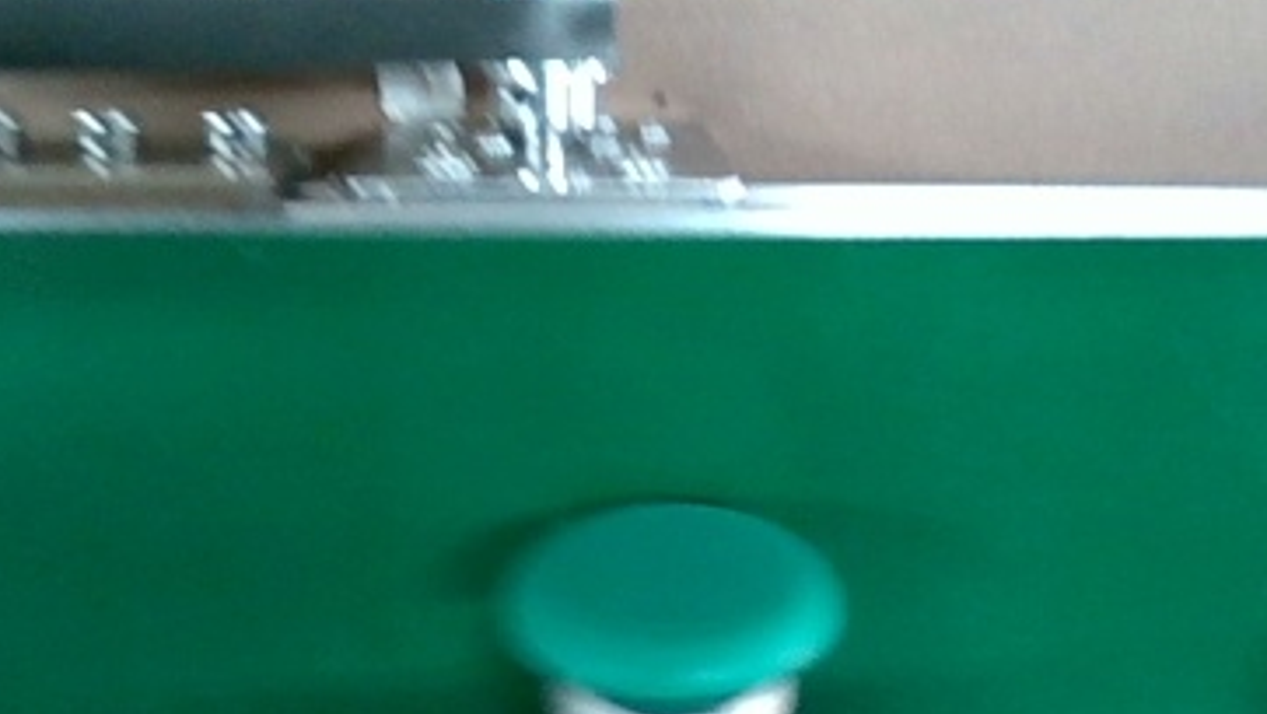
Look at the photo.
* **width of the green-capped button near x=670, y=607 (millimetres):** 26
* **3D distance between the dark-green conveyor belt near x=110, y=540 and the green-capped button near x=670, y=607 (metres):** 0.07
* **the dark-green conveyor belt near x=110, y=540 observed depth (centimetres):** 17
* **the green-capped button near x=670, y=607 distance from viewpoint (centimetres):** 17
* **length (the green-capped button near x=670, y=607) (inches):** 2
